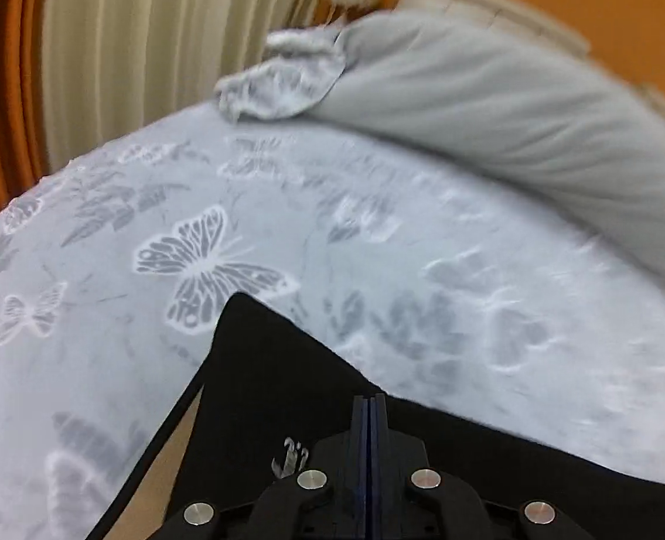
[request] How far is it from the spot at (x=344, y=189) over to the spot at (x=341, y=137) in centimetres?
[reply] 16.1 cm
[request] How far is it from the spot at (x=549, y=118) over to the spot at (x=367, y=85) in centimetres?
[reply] 27.7 cm
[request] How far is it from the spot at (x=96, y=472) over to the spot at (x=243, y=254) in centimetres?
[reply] 19.4 cm
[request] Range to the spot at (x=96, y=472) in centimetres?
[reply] 14.1 cm
